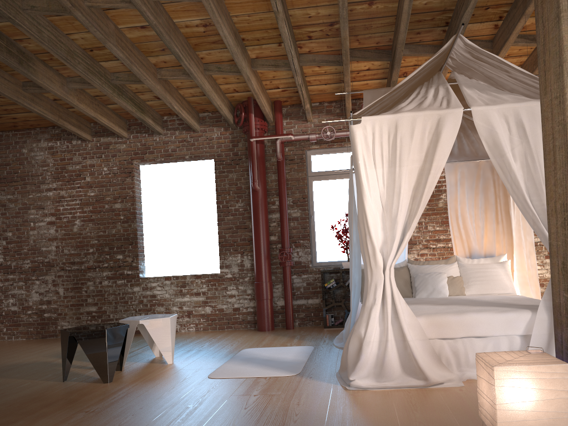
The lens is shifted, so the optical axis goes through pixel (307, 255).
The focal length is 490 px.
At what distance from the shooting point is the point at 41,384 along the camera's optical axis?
14.8ft

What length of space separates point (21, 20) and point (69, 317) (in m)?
4.72

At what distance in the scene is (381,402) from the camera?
3.33 meters

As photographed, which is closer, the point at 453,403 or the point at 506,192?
the point at 453,403

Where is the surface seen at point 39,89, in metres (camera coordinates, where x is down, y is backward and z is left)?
(-2.10, -6.19, 3.41)

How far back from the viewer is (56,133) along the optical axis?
781 cm

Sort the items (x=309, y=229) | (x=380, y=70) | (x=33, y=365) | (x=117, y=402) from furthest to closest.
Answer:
(x=309, y=229)
(x=380, y=70)
(x=33, y=365)
(x=117, y=402)

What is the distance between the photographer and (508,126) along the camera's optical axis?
375cm

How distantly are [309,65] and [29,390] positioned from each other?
4541 mm

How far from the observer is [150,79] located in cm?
576

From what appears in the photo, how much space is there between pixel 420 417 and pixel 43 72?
5549mm

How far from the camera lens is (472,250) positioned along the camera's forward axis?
589 centimetres

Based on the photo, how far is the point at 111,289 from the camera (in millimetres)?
7705

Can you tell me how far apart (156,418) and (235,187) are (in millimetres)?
4756

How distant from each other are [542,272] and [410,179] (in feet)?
14.0

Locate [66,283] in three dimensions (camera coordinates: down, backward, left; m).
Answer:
(0.45, -7.77, 3.84)

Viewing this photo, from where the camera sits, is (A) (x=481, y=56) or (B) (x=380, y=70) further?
(B) (x=380, y=70)

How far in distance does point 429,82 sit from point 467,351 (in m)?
2.37

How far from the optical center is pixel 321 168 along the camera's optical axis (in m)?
7.49

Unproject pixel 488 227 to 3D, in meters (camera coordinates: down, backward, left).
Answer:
(-0.33, -5.92, -2.18)

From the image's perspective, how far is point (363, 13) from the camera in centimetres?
502

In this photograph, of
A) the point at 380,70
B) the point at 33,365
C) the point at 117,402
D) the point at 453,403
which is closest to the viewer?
the point at 453,403
